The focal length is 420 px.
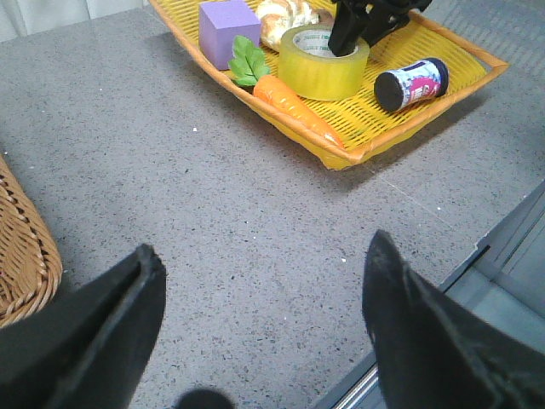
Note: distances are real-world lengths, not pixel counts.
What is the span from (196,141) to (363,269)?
230mm

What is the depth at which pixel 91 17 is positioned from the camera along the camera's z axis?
2.191ft

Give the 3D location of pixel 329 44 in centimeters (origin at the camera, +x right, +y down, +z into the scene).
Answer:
(7.0, -17.7, 52.8)

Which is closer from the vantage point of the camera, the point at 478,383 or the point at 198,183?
the point at 478,383

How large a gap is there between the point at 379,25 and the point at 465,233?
0.921 feet

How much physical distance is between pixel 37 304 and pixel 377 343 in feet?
0.72

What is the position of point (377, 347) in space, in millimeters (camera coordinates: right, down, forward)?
(25, 39, 102)

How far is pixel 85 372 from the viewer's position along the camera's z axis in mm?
71

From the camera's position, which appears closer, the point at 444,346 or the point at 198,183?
the point at 444,346

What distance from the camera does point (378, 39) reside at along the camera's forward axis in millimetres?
535

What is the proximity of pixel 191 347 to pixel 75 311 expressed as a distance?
0.802ft

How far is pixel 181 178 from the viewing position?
42.2cm

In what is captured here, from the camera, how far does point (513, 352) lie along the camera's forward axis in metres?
0.07

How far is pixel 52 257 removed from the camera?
0.27m

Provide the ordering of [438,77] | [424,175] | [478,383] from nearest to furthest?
[478,383]
[424,175]
[438,77]

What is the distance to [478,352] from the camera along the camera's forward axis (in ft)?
0.23

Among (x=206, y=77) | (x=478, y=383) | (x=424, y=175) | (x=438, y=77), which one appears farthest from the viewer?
(x=206, y=77)

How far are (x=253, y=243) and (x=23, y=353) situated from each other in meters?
0.31

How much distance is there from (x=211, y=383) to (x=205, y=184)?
0.19m

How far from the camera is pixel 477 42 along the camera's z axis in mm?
672

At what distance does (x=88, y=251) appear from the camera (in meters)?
0.35

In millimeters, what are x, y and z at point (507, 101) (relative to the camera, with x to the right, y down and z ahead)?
(304, -109, 547)

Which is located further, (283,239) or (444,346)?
(283,239)
